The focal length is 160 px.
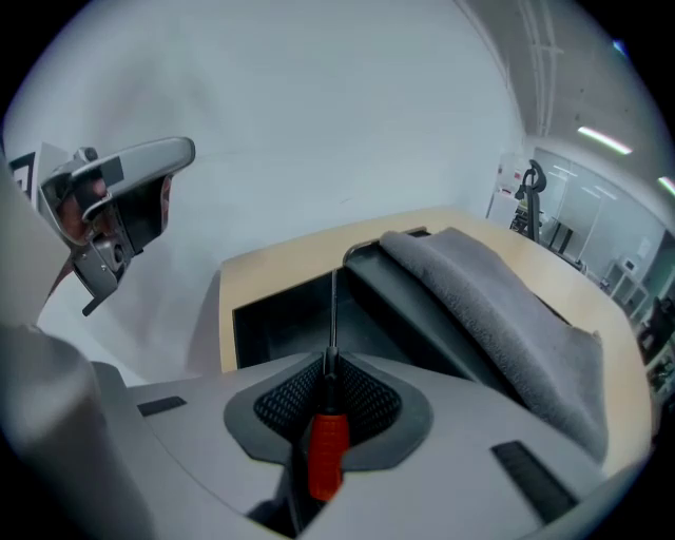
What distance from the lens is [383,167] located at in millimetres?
433

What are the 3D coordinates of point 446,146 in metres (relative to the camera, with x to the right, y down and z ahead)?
(0.487, -0.563, 0.514)

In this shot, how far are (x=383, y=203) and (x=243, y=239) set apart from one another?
0.443 metres

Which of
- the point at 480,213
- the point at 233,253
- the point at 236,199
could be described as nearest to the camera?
the point at 236,199

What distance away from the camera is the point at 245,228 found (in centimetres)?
33.8

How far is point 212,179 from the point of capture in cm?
25.1

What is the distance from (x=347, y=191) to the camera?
0.422 metres

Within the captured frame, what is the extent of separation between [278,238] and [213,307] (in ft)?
0.894

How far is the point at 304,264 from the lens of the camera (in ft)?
1.023

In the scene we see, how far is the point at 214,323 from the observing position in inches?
15.77

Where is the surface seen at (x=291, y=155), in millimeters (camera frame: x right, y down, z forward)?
(-103, -264, 305)

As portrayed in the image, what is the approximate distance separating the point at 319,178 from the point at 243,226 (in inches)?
8.59

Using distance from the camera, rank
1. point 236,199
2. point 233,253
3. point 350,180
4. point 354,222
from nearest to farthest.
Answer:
point 236,199, point 233,253, point 350,180, point 354,222

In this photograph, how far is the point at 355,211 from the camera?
0.468m

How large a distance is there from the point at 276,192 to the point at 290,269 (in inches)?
7.51

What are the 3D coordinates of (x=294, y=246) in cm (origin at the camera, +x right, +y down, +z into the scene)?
(-10.2, -6.3, 37.4)

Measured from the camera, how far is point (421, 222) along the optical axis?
0.475 m

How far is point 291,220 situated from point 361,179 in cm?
23.4

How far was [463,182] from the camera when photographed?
0.723 m

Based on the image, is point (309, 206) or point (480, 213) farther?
point (480, 213)

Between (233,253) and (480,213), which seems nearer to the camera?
(233,253)

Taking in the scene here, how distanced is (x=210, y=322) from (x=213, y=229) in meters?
0.282

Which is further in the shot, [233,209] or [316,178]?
[316,178]
